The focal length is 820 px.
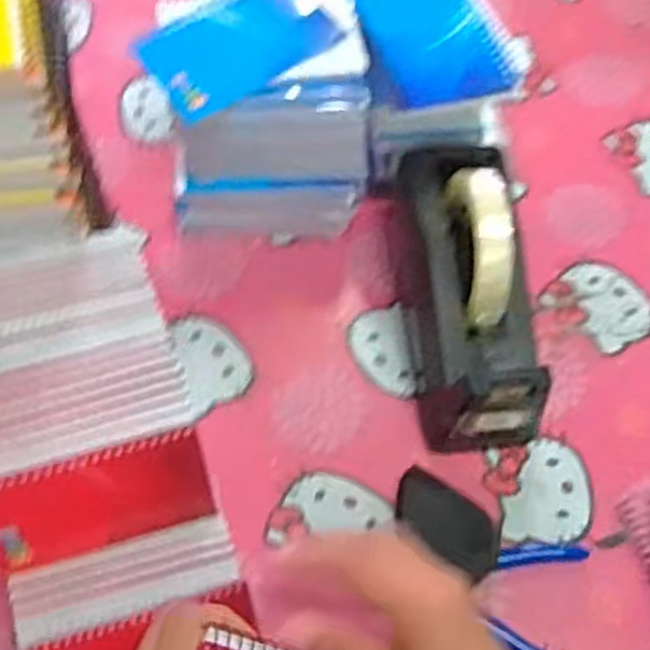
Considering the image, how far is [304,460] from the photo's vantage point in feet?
1.901

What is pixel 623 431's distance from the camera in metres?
0.604

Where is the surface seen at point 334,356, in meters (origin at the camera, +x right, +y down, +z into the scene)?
(0.006, 0.025, 0.623)

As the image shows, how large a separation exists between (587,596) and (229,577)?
9.64 inches

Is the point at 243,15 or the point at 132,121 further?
the point at 132,121

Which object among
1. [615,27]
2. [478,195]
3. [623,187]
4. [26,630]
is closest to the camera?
[26,630]

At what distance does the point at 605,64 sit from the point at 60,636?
2.226ft

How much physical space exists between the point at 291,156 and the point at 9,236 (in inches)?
8.94

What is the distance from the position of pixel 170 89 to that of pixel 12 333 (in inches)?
7.84

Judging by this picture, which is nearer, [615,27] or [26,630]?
[26,630]

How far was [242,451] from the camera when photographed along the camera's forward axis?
0.577 m

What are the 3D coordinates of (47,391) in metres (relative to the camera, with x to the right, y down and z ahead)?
(-0.153, 0.037, 0.444)

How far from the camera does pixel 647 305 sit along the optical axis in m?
0.656

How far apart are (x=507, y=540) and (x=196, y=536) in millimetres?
220

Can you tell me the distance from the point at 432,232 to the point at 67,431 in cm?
27.7

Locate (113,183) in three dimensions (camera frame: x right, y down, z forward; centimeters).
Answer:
(-17.9, -11.8, 69.2)

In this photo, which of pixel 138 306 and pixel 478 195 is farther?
pixel 478 195

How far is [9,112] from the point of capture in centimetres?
38.5

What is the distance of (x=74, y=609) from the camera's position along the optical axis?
460mm

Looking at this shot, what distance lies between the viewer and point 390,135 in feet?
2.008

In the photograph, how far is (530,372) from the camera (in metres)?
0.517

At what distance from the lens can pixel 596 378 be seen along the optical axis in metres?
0.626

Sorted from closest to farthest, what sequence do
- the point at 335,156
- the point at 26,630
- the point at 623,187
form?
the point at 26,630 < the point at 335,156 < the point at 623,187
